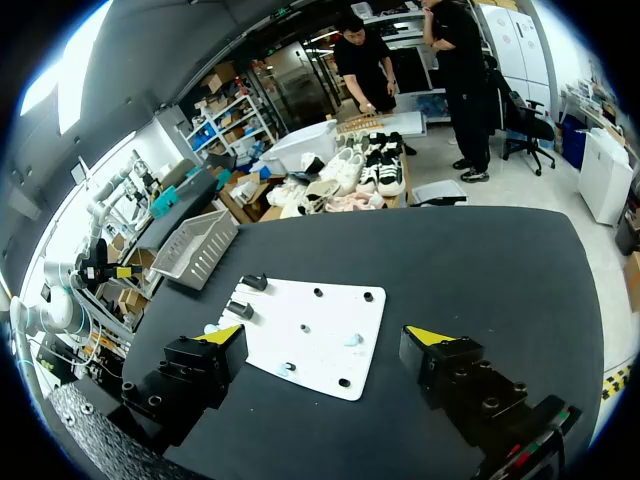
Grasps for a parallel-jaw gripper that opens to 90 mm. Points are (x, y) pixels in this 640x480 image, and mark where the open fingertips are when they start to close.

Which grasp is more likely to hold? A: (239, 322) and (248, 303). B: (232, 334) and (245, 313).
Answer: A

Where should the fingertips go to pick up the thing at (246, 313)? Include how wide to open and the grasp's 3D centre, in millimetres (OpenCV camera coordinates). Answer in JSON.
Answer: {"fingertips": [[244, 298], [246, 327]], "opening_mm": 64, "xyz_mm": [-141, 110, 347]}

